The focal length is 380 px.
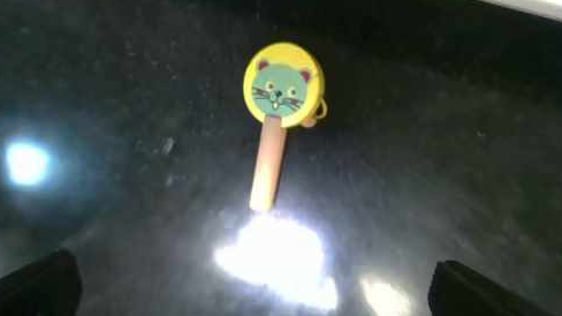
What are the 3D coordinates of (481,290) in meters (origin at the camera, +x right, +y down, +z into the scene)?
(0.042, 0.028, 0.082)

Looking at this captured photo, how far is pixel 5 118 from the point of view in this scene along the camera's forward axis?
0.819 feet

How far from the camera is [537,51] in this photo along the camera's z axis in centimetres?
21.6

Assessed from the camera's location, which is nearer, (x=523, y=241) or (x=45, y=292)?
(x=45, y=292)

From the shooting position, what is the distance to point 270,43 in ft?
0.750

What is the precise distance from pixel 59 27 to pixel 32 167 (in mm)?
98

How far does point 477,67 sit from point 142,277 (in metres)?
0.247

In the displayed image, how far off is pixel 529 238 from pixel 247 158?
0.172 metres

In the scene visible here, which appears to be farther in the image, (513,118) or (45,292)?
(513,118)

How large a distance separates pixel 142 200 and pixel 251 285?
0.298 feet

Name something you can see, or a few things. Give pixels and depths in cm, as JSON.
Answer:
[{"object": "black bench", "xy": [66, 70], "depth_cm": 24.3}, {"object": "stick toy", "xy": [279, 89], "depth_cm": 21.1}]

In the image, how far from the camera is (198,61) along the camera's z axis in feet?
0.767

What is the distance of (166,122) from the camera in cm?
24.0

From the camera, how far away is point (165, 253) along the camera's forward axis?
0.248 m

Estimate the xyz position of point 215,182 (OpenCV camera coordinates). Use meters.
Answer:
(-0.042, 0.016, 0.241)

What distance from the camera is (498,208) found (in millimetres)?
228

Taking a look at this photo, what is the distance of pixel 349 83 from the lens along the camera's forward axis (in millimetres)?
227
